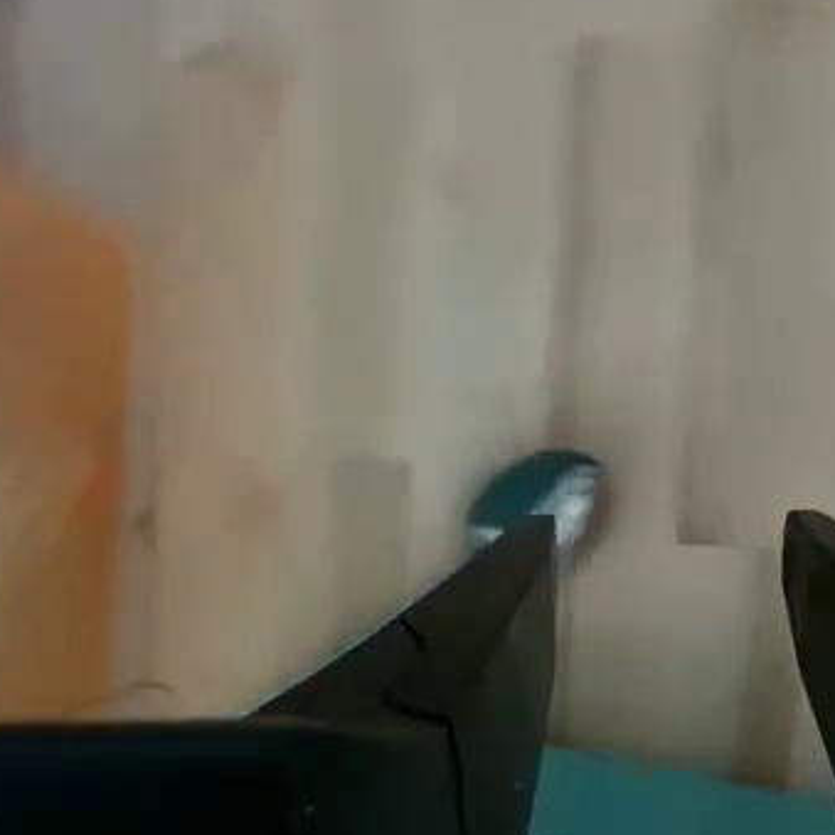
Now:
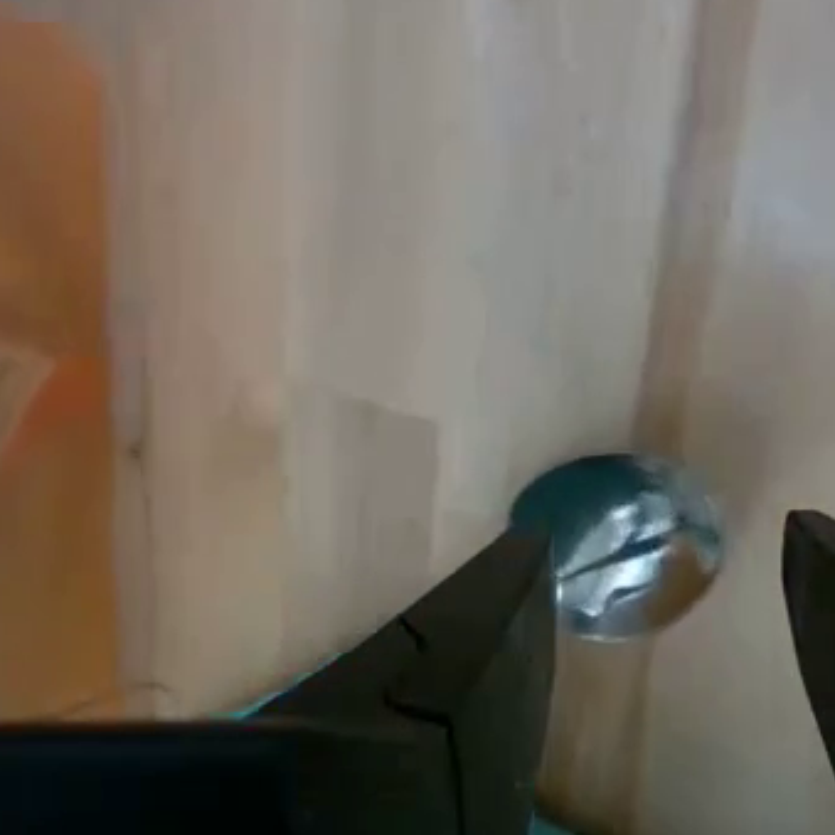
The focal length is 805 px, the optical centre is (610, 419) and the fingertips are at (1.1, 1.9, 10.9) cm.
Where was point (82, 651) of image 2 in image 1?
[87, 669]
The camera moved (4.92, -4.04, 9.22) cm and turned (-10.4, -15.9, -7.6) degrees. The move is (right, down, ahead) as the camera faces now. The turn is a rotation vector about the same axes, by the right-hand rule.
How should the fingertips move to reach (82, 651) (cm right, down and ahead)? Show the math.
In image 1: (87, 669)
Lens distortion: small
Corrected for the turn = (87, 669) rotated by (10.4, 15.9, 7.6) degrees = (358, 448)
Disparity in x = 358 - 82 = 276 px
Pixels from centre = 358 - 610 = -252 px
Depth = (focal length · move right - pixels from centre · move ahead) / disparity = (805 · 4.92 - (-252) · 9.22) / 276 = (3960.6 - (-2323.44)) / 276 = 6284.04 / 276 = 22.8 cm
Right of the camera ≈ -15.2 cm
Down from the camera ≈ 6.7 cm
From the fingertips = (right, down, depth) - fingertips = (-15.2, 6.7, 22.8) - (1.1, 1.9, 10.9) = (-16.3, 4.8, 11.9) cm
Would the fingertips close on that exact spot? no
